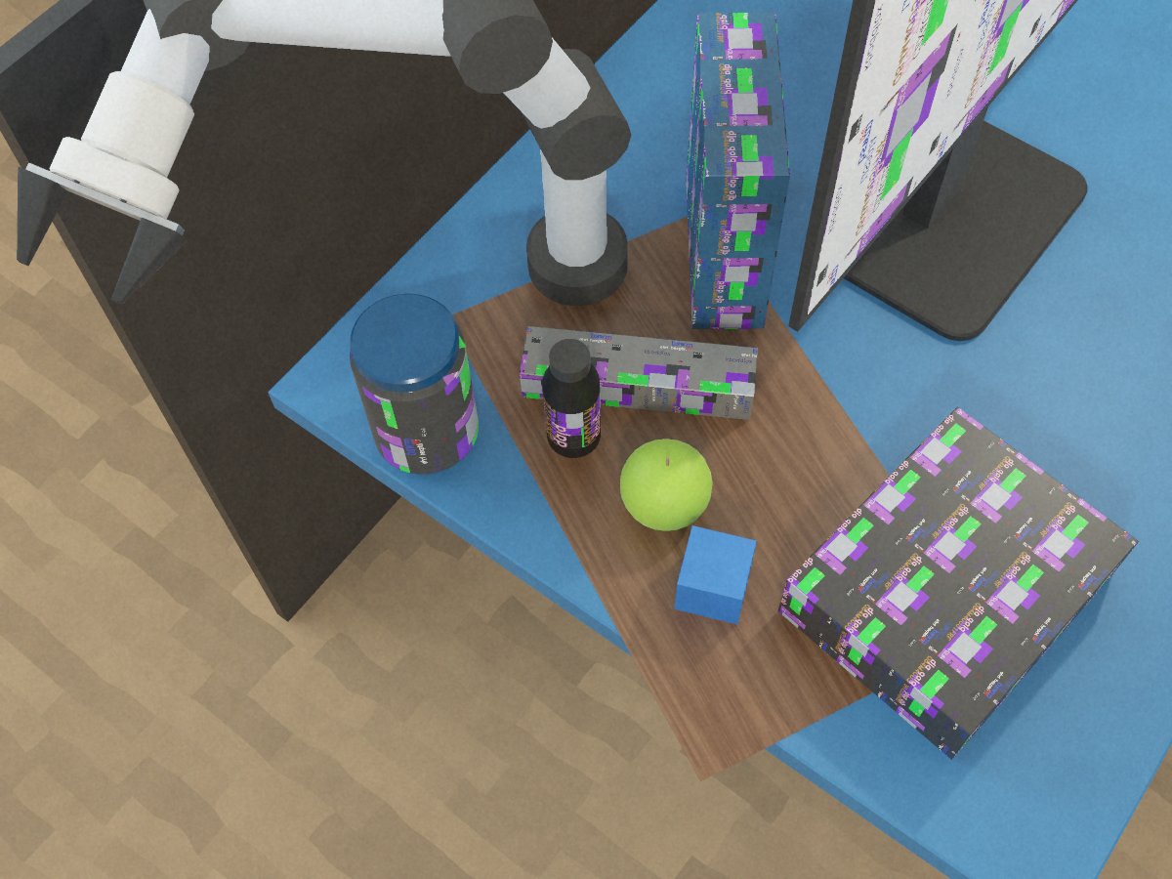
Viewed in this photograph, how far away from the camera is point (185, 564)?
190.3 centimetres

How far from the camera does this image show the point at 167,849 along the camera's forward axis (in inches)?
67.48

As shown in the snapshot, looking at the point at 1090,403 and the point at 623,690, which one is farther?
the point at 623,690

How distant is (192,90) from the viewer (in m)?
0.961

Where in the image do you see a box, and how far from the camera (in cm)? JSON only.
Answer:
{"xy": [953, 579], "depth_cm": 97.0}

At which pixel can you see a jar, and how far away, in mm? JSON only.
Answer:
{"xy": [414, 383], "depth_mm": 969}

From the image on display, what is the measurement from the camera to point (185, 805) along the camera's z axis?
174.0 centimetres

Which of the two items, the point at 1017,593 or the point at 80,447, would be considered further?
the point at 80,447

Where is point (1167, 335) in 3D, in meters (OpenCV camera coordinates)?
(0.482, -0.086, 1.137)

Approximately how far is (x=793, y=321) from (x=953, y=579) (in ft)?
0.704

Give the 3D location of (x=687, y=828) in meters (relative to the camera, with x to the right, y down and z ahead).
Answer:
(0.126, 0.486, 1.714)

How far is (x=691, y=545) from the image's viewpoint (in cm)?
99.9

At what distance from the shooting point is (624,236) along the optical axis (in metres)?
1.155

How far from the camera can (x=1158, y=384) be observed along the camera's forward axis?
3.657 feet

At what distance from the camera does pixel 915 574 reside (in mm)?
972

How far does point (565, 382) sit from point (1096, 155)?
1.856 feet

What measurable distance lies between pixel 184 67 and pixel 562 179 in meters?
0.282

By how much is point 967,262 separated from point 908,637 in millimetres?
372

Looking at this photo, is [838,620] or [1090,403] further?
[1090,403]
